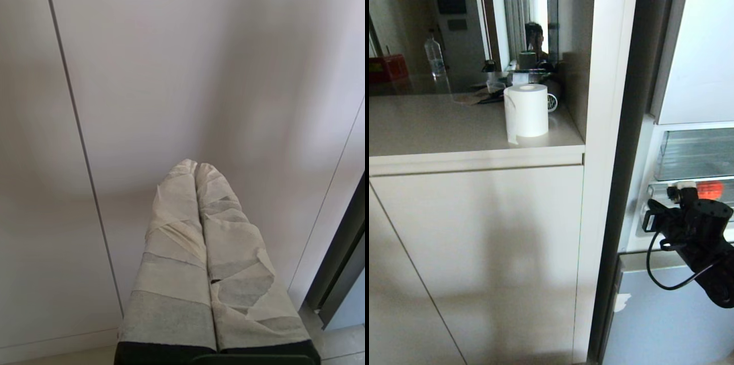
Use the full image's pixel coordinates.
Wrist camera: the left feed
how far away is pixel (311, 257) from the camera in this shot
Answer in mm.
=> 959
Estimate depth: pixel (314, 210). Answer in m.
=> 0.818
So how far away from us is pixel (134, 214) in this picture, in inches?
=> 27.1
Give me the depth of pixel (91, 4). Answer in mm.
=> 428
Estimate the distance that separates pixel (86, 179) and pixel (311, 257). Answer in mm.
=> 633
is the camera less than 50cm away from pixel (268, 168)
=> nope
